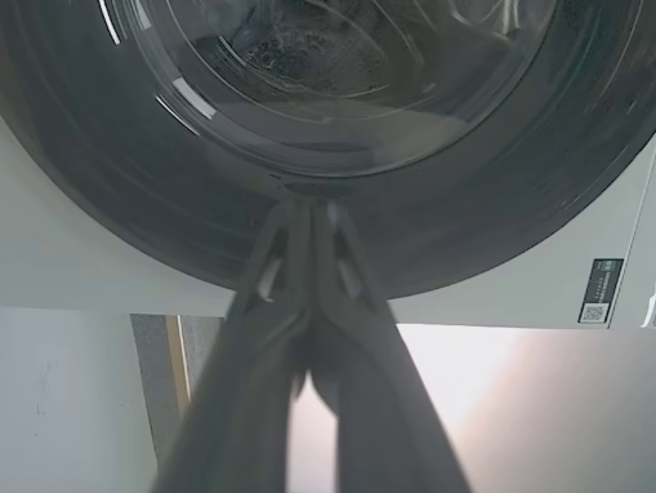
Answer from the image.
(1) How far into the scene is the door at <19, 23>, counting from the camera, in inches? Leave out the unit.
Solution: 16.0
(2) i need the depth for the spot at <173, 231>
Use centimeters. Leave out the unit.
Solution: 49.4
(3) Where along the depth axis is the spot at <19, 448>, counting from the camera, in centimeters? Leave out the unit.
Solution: 105.5
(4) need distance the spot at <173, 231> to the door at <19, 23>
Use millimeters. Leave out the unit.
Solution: 186
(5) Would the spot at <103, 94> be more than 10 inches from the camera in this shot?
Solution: yep
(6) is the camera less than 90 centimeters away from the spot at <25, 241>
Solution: yep
